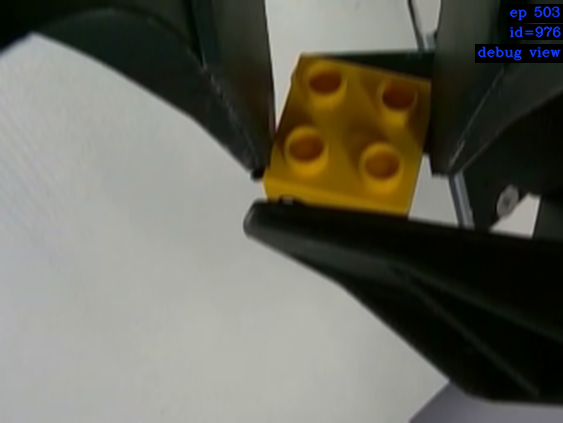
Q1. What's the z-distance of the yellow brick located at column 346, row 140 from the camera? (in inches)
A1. 5.5 in

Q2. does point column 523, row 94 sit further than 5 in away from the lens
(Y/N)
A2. N

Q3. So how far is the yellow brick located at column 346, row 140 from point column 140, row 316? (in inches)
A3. 12.4 in

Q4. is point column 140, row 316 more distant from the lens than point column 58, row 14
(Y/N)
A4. Y

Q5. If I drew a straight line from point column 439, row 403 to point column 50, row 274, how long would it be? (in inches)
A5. 18.2 in

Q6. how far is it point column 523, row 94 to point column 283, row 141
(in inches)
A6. 2.3 in

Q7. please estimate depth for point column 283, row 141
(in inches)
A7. 5.5 in

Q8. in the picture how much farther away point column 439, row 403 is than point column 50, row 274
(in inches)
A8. 12.2 in

